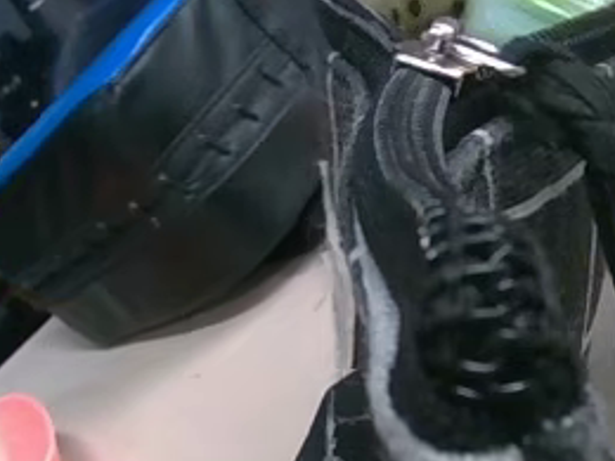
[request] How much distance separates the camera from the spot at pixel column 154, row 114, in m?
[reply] 0.389 m
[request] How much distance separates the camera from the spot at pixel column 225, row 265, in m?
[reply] 0.420 m
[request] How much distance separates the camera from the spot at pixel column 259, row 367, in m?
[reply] 0.382 m
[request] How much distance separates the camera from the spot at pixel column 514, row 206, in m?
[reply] 0.096 m
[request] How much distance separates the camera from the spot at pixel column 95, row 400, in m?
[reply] 0.467 m
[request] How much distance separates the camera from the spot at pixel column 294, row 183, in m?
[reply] 0.413 m
